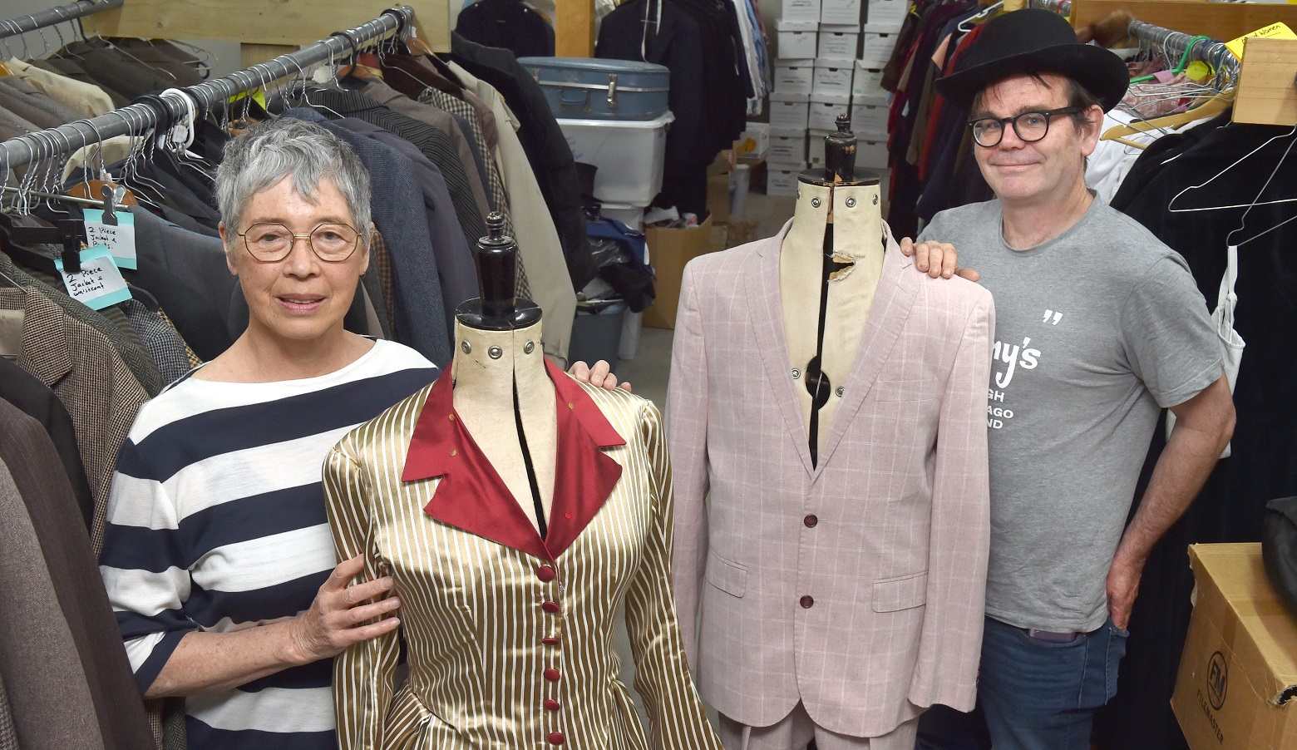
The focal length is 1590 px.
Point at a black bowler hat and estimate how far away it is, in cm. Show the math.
Position in the image: (1034, 56)
Edge pixels: (937, 79), (1125, 64)
Size in the image = √((1125 − 937)² + (79 − 64)²) = 189 px
True size ≈ 28.9 cm
Depth = focal length × true size / size in the image = 1590 × 28.9 / 189 = 243.1 cm
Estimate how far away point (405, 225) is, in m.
2.75
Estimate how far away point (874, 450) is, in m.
2.22
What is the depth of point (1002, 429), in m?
2.46
